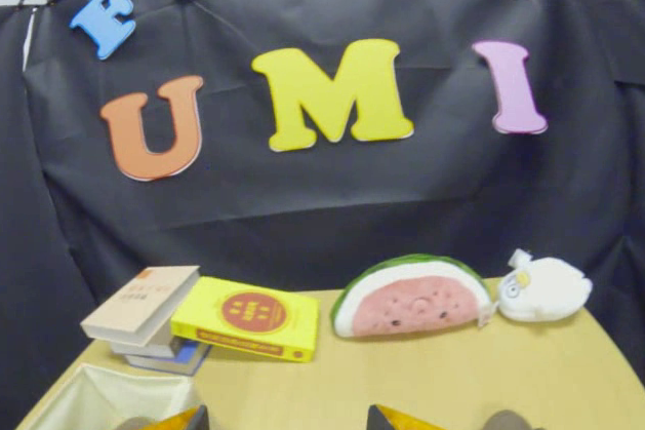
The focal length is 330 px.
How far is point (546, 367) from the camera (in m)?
0.403
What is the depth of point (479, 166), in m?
0.698
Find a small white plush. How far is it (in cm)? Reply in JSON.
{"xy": [543, 287], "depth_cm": 48.2}
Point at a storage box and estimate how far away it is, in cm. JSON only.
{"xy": [106, 395], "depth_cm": 39.6}
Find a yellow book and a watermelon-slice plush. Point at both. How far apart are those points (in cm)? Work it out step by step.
Yellow book: pixel (247, 318), depth ≈ 59.1 cm
Watermelon-slice plush: pixel (420, 292), depth ≈ 54.6 cm
Offset in the image plane ≈ 31.0 cm
Depth offset = 59.1 − 54.6 = 4.5 cm
Straight-line distance = √(offset in the image plane² + depth offset²) = √(31.0² + 4.5²) = 31.3 cm
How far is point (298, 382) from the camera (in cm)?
51.0
